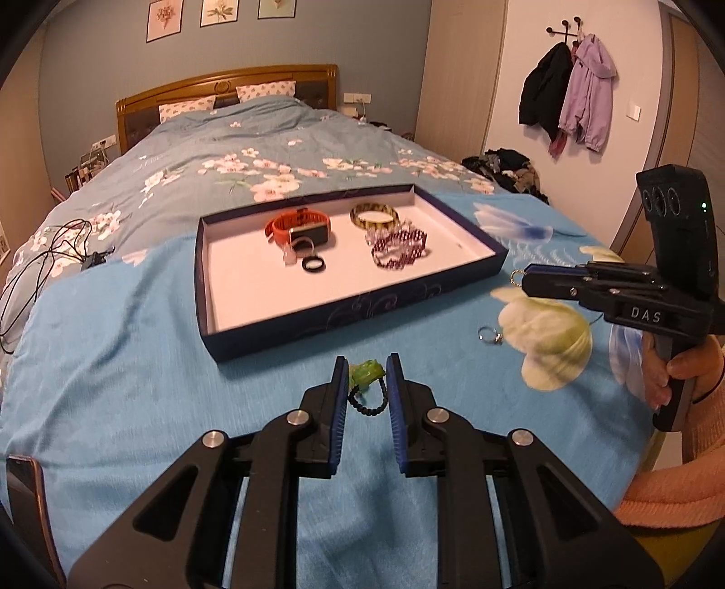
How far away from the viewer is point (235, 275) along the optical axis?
25.0cm

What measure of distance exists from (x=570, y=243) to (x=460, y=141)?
6.554ft

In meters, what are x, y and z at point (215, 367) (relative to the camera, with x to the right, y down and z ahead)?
(-0.108, 0.055, 0.176)

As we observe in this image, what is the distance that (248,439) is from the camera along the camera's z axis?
0.074 metres

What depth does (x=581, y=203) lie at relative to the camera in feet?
3.986

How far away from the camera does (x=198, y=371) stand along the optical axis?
171mm

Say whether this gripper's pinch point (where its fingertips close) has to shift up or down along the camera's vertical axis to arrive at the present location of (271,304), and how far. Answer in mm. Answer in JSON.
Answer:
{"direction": "up", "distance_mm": 24}

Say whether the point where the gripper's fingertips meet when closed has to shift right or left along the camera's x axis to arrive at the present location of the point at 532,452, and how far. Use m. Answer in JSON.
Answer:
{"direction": "right", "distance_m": 0.047}

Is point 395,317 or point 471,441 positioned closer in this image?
point 471,441

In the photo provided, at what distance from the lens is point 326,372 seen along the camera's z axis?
186 millimetres

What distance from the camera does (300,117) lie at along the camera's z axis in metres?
1.478

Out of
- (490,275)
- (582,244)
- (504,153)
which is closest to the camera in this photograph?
(490,275)

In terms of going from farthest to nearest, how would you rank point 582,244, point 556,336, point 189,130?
point 189,130 > point 582,244 > point 556,336

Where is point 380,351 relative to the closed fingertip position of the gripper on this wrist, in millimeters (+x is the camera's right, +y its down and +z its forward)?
(11, 10, 74)

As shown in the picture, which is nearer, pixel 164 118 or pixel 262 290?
pixel 262 290

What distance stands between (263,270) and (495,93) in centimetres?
212.7

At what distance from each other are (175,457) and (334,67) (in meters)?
2.492

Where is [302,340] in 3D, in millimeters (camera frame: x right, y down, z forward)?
(-47, 36, 205)

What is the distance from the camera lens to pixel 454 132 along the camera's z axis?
1.979 metres

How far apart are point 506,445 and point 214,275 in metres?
0.271

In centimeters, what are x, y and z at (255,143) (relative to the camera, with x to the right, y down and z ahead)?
(-41.5, -55.7, 88.5)

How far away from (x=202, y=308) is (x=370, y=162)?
0.835 m

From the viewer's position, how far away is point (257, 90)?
1472mm

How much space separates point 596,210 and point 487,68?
4.224 ft

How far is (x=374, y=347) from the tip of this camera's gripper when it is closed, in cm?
7.7

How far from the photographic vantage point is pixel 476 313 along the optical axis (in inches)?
9.53
